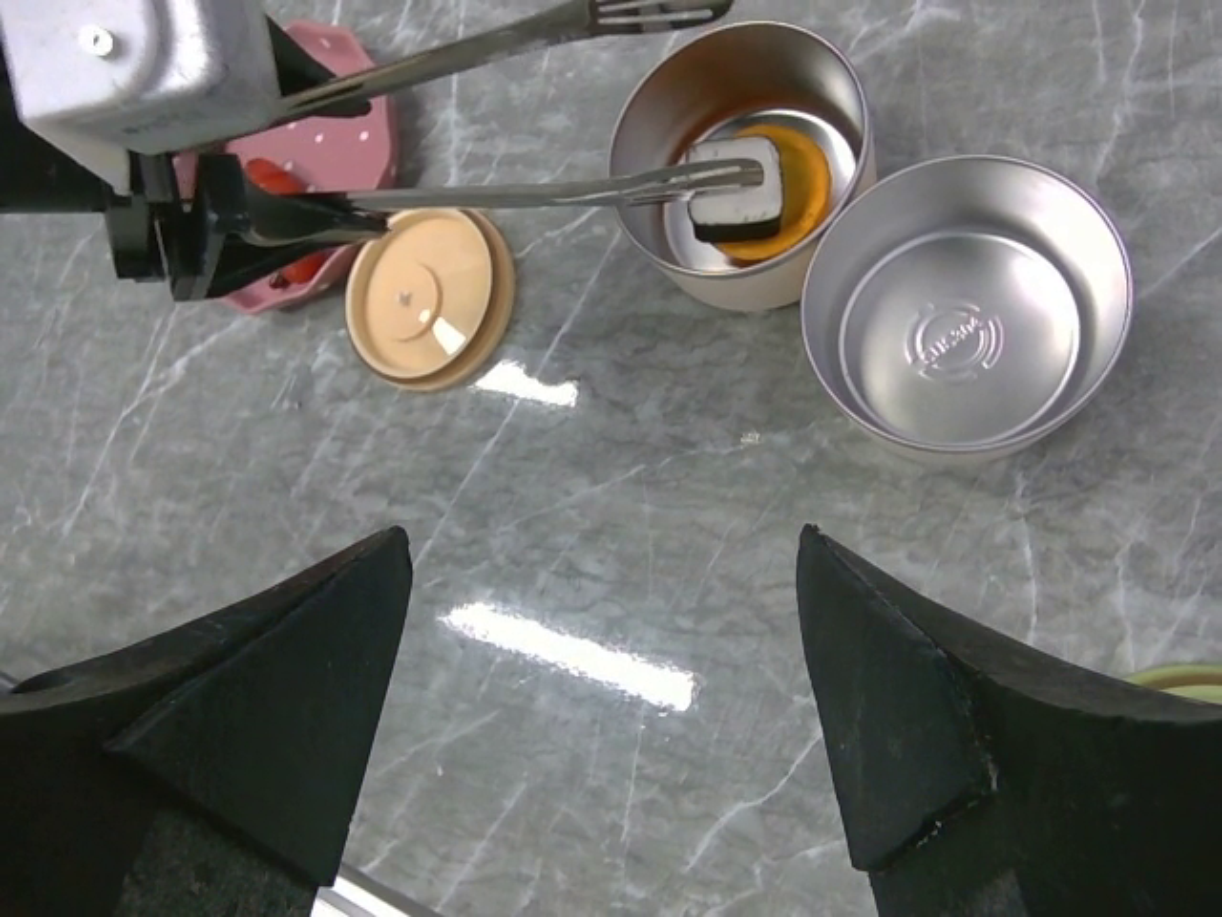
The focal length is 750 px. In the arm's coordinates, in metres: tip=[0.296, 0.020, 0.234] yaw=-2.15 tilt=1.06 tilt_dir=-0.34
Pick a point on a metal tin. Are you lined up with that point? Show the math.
Metal tin: at (969, 291)
Spot straight below the gripper: (806, 553)
Error right in the image ≈ 0.077 m
Error up in the image ≈ 0.115 m
Image right, in the arm's axes = (cos(yaw), sin(yaw)) = (cos(-2.15), sin(-2.15)) = (-0.547, -0.837)
Image up, in the arm's axes = (-sin(yaw), cos(yaw)) = (0.837, -0.547)
Move = error right × image right + error up × image up = 0.077 × (-0.547, -0.837) + 0.115 × (0.837, -0.547) = (0.054, -0.127) m
New position = tip + move = (0.296, 0.020) + (0.054, -0.127) = (0.350, -0.107) m
Length of the move = √(0.054² + (-0.127)²) = 0.138 m
Lined up (within 0.02 m)? 0.138 ≥ 0.02, so no
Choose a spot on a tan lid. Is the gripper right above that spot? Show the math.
Tan lid: at (430, 287)
Spot straight below the gripper: (806, 553)
Error right in the image ≈ -0.211 m
Error up in the image ≈ 0.155 m
Image right, in the arm's axes = (cos(yaw), sin(yaw)) = (cos(-2.15), sin(-2.15)) = (-0.547, -0.837)
Image up, in the arm's axes = (-sin(yaw), cos(yaw)) = (0.837, -0.547)
Move = error right × image right + error up × image up = -0.211 × (-0.547, -0.837) + 0.155 × (0.837, -0.547) = (0.245, 0.092) m
New position = tip + move = (0.296, 0.020) + (0.245, 0.092) = (0.541, 0.112) m
Length of the move = √(0.245² + 0.092²) = 0.262 m
Lined up (within 0.02 m)? 0.262 ≥ 0.02, so no
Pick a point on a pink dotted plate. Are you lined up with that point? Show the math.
Pink dotted plate: at (333, 153)
Spot straight below the gripper: (806, 553)
Error right in the image ≈ -0.291 m
Error up in the image ≈ 0.257 m
Image right, in the arm's axes = (cos(yaw), sin(yaw)) = (cos(-2.15), sin(-2.15)) = (-0.547, -0.837)
Image up, in the arm's axes = (-sin(yaw), cos(yaw)) = (0.837, -0.547)
Move = error right × image right + error up × image up = -0.291 × (-0.547, -0.837) + 0.257 × (0.837, -0.547) = (0.374, 0.103) m
New position = tip + move = (0.296, 0.020) + (0.374, 0.103) = (0.670, 0.123) m
Length of the move = √(0.374² + 0.103²) = 0.388 m
Lined up (within 0.02 m)? 0.388 ≥ 0.02, so no
